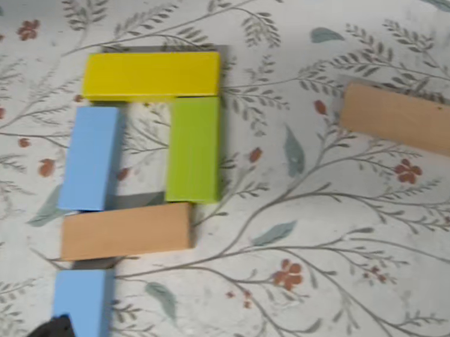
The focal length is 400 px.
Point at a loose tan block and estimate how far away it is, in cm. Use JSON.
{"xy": [406, 120], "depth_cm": 23.9}
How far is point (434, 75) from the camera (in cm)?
26.0
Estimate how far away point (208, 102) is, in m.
0.252
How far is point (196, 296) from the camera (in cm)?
23.2
